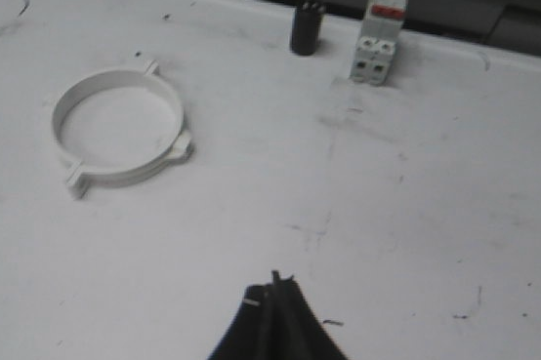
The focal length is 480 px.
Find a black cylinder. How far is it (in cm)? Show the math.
Location: (311, 9)
Edges: (293, 23), (319, 29)
Size in pixels = sqrt((319 - 293)**2 + (29 - 23)**2) = 27 px
Actual size ~ 2.7 cm
Distance = focal length * actual size / size in pixels = 480 * 2.7 / 27 = 48.0 cm
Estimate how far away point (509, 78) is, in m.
0.51
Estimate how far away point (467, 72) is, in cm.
51.6
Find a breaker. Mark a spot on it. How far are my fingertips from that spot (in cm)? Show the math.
Where the fingertips would meet: pixel (277, 320), depth ~ 11.7 cm
Breaker: pixel (382, 23), depth ~ 45.4 cm
Ahead = object depth - fingertip depth = 45.4 - 11.7 = 33.7 cm
Right of the fingertips ~ 10.7 cm
Down from the fingertips ~ -18.7 cm
Total distance = sqrt(ahead**2 + right**2 + down**2) = sqrt(33.7**2 + 10.7**2 + (-18.7)**2) = 40.0 cm
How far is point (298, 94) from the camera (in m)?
0.49
